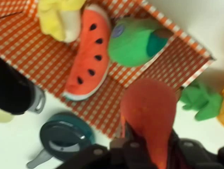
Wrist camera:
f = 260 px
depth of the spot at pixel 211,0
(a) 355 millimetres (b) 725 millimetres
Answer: a
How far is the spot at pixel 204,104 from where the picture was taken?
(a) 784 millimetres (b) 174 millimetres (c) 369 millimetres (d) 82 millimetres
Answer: c
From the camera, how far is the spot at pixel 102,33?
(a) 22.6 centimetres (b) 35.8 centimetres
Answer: b
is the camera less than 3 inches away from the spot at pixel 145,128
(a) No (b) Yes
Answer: a
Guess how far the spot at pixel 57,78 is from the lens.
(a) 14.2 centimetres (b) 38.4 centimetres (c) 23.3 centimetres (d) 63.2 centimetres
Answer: b
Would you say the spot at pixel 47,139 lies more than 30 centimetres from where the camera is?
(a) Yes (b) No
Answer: a
